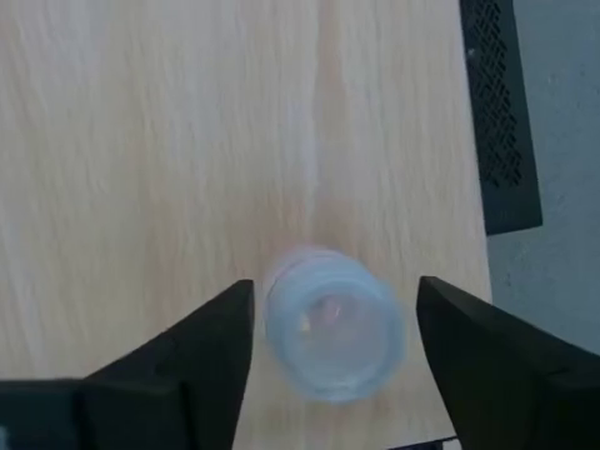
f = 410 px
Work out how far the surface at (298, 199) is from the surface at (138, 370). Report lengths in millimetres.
Approx. 97 mm
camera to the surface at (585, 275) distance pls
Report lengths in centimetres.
Approx. 100.9 cm
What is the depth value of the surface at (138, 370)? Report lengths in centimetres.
Approx. 6.0 cm
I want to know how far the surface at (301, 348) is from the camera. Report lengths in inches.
Approx. 4.4 in
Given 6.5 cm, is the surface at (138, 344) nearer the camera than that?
No
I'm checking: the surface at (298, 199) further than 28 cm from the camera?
No
